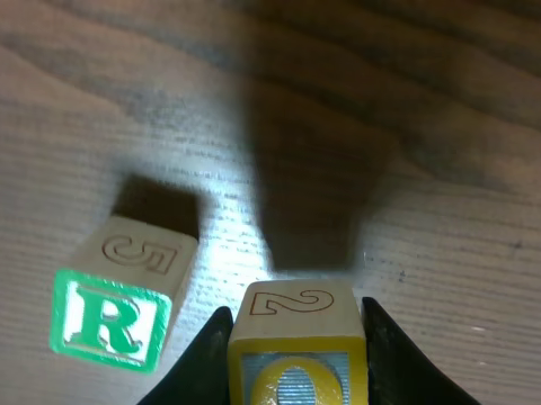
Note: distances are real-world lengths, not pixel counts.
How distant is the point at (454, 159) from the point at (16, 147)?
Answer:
The straight-line distance between the point at (16, 147) and the point at (454, 159) is 13.1 cm.
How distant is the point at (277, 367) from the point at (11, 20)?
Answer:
The straight-line distance between the point at (11, 20) and the point at (277, 367) is 11.0 cm.
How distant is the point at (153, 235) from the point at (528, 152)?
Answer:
The straight-line distance between the point at (528, 152) and the point at (153, 235) is 11.4 cm.
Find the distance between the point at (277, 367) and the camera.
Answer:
The point at (277, 367) is at a depth of 7.6 cm.
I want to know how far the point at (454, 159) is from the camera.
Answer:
Along the camera's viewing axis, the point at (454, 159) is 10.5 cm out.
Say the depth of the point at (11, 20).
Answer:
The point at (11, 20) sits 9.8 cm from the camera.
